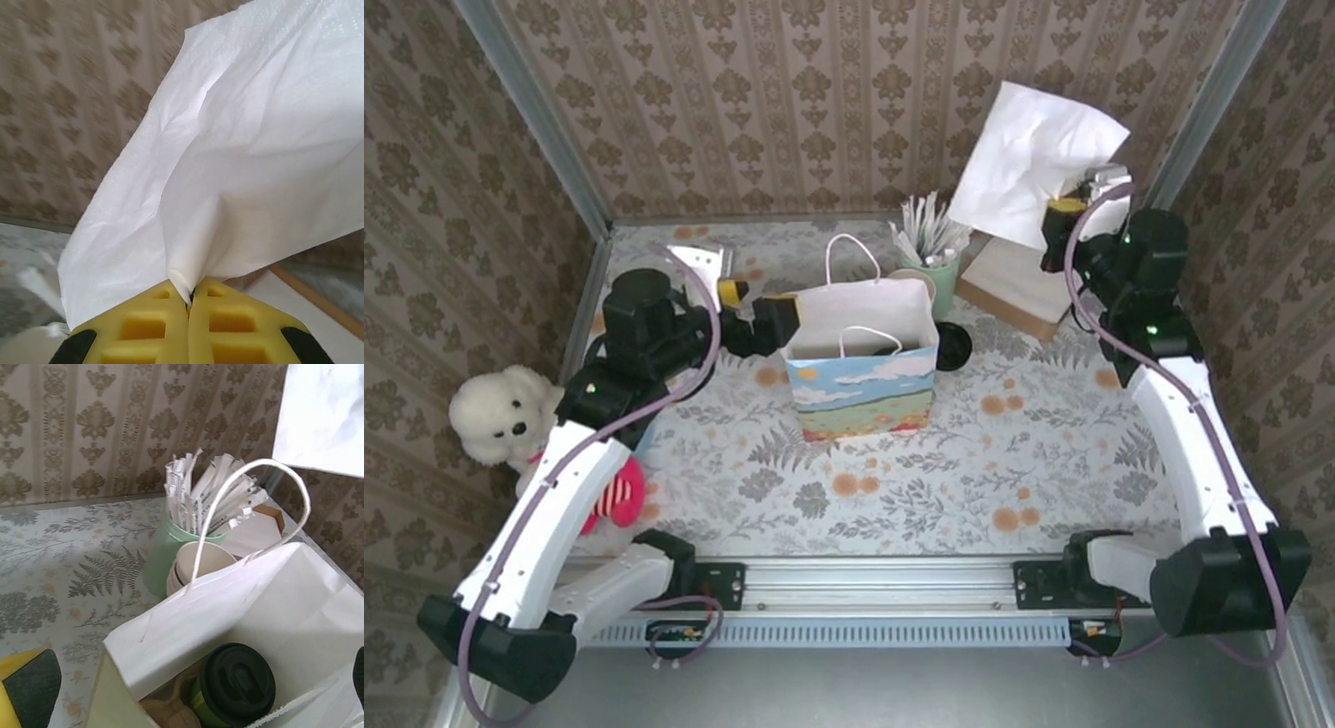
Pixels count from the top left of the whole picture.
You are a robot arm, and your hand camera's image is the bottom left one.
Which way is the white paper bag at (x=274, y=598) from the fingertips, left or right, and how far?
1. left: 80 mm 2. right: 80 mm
2. right: 80 mm
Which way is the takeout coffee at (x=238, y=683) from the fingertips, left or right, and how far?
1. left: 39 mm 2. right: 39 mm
2. right: 39 mm
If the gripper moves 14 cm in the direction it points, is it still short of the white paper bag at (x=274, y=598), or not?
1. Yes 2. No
1. Yes
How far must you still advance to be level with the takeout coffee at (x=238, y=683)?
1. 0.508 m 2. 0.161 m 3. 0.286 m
2. 0.161 m
